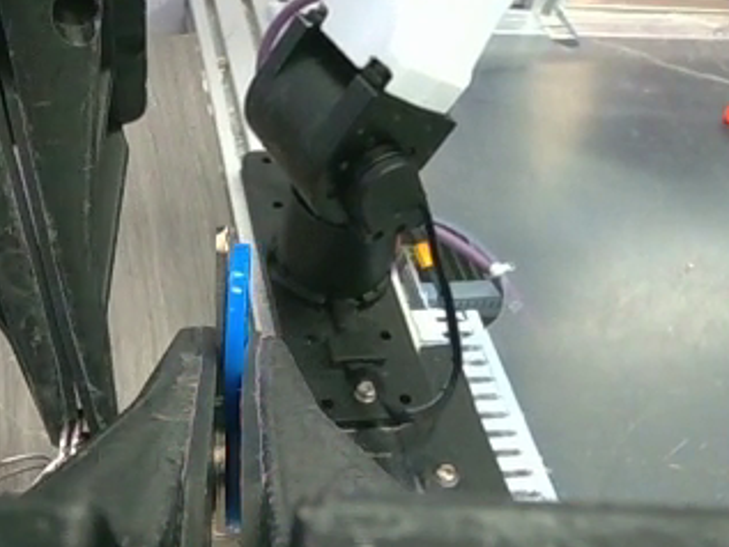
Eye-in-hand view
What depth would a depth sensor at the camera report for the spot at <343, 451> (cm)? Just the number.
9.4
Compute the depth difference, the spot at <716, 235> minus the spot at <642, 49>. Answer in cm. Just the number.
-15.3
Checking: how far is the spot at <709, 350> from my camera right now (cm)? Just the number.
54.0
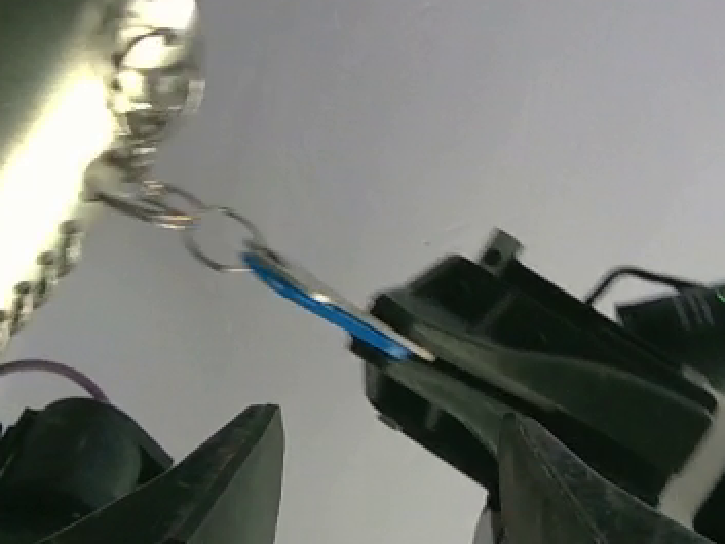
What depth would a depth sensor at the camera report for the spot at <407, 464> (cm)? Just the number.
77.2
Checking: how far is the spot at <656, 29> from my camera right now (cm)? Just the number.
69.9
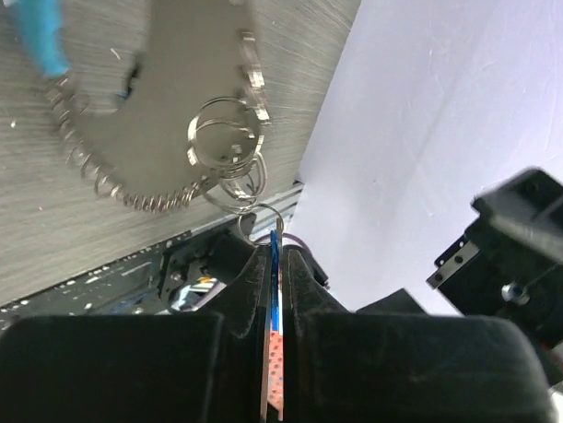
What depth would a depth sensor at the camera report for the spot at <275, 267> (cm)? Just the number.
12.8
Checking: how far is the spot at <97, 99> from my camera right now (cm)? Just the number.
23.6
